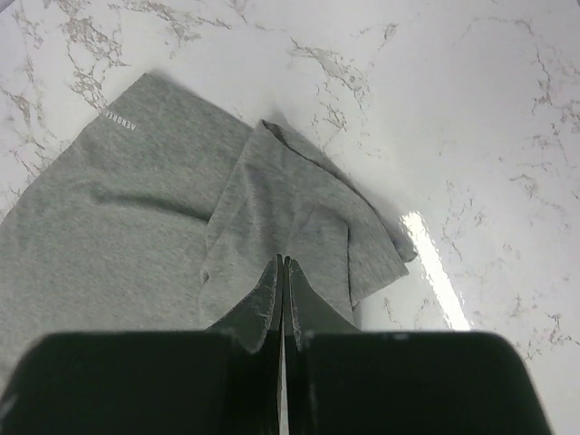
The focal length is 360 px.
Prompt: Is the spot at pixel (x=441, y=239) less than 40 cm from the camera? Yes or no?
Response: yes

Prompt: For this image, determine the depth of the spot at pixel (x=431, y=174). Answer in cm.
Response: 27.3 cm

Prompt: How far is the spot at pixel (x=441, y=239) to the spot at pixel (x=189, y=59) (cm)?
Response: 25.9 cm

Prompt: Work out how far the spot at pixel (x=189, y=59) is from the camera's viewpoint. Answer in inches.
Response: 12.0 in

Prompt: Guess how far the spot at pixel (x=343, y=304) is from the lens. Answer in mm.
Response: 290 mm

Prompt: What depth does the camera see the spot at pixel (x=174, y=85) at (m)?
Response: 0.310 m

